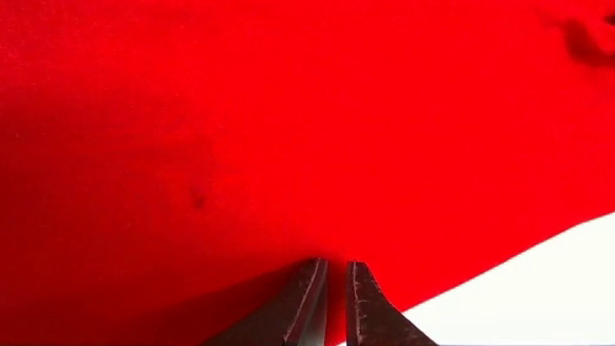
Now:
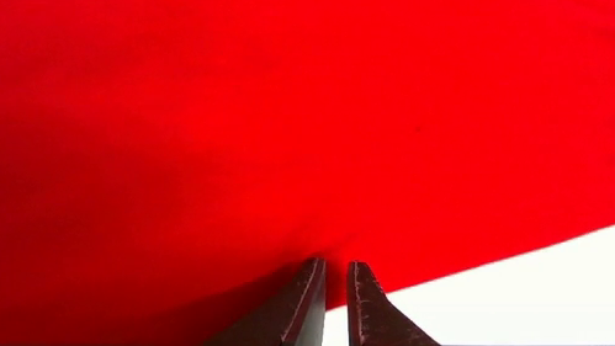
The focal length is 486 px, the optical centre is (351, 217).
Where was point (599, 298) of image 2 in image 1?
[570, 314]
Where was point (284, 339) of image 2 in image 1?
on the gripper
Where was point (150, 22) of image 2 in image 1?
out of view
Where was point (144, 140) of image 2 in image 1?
out of view
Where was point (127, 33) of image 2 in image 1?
out of view
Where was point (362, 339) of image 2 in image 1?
on the gripper
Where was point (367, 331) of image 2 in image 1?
on the gripper
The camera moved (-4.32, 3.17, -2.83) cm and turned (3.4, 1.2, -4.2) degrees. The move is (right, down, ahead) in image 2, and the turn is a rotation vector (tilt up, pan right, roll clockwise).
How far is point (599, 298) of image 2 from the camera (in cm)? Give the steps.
Same point in image 1: (570, 314)
Lens distortion: small
With the camera's turn undone = (570, 314) rotated by (-3.4, -1.2, 4.2) degrees = (552, 359)
Shift in y = 359 - 298 = 61 px
Pixels from centre = 359 - 217 = 142 px
Depth = (focal length * move down - pixels from centre * move ahead) / shift = (486 * 3.17 - 142 * (-2.83)) / 61 = (1540.62 - (-401.86)) / 61 = 1942.48 / 61 = 31.8 cm
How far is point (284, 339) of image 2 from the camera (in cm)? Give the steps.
Same point in image 1: it moves with the camera, so can't triangulate
Depth by eye: about 8.6 cm
